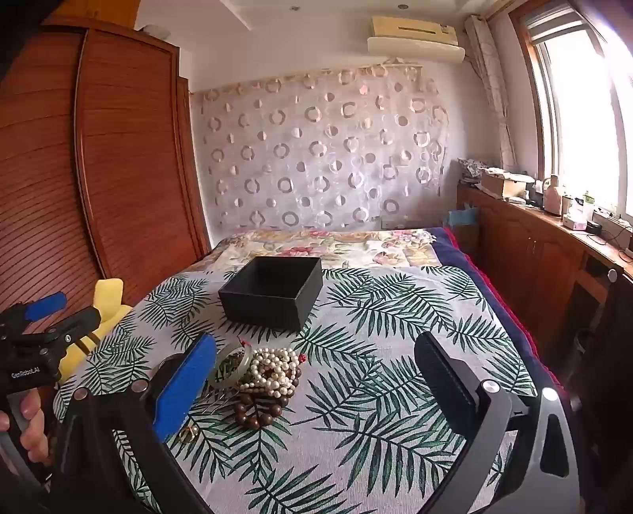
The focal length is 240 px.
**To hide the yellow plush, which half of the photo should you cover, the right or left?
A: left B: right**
A

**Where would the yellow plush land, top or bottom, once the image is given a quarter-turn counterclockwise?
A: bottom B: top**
A

